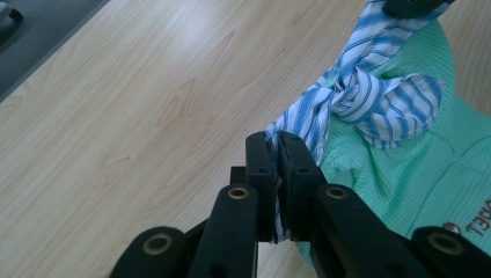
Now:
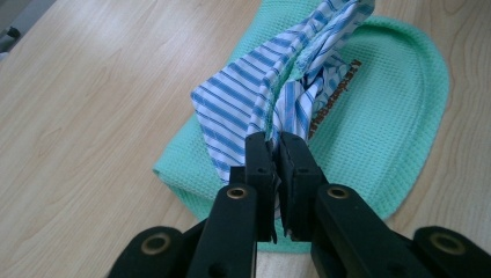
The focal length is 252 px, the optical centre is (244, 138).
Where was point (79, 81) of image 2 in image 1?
[147, 106]
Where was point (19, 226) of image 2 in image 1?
[89, 261]
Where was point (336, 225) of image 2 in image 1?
on the gripper
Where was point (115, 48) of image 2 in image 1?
[188, 76]
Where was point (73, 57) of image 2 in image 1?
[138, 74]
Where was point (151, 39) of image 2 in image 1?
[229, 77]
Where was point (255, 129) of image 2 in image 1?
hidden
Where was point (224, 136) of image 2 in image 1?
hidden
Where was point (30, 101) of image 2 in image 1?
[90, 116]
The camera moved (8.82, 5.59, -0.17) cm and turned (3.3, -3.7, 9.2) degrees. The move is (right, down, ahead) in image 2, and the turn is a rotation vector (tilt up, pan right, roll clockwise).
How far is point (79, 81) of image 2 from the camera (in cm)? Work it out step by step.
Match in image 1: (147, 106)
Lens distortion: small
Without the rotation = (147, 106) rotated by (-3.3, 3.7, -9.2) degrees = (163, 135)
Disparity in x = 163 - 79 = 84 px
Pixels from centre = 163 - 244 = -81 px
Depth = (focal length * move right - pixels from centre * move ahead) / disparity = (252 * 8.82 - (-81) * (-0.17)) / 84 = (2222.64 - 13.77) / 84 = 2208.87 / 84 = 26.3 cm
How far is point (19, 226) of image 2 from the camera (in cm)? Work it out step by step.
Match in image 1: (89, 261)
Lens distortion: small
Without the rotation = (89, 261) rotated by (-3.3, 3.7, -9.2) degrees = (128, 297)
Disparity in x = 128 - 19 = 109 px
Pixels from centre = 128 - 244 = -116 px
Depth = (focal length * move right - pixels from centre * move ahead) / disparity = (252 * 8.82 - (-116) * (-0.17)) / 109 = (2222.64 - 19.72) / 109 = 2202.92 / 109 = 20.2 cm
